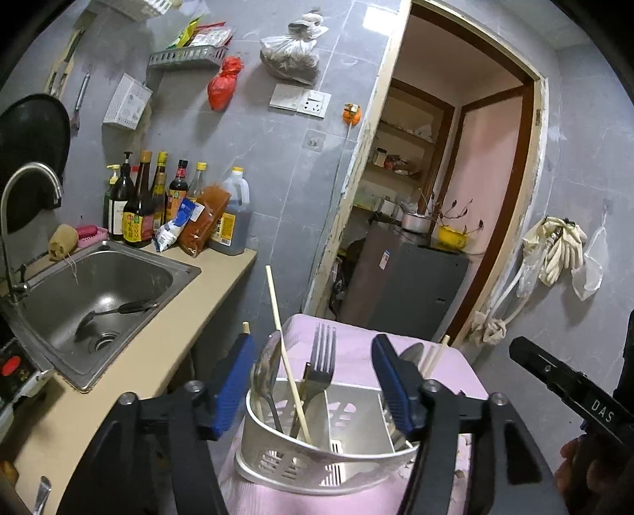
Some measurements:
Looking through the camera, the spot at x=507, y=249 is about 30 in away.
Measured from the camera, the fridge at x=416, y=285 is 48 in away.
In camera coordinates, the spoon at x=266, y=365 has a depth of 6 in.
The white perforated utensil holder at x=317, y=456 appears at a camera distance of 6 in.
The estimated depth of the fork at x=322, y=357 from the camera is 8 in.
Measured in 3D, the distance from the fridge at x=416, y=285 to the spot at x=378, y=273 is 9 in.
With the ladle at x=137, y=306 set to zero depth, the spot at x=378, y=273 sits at 37 in.
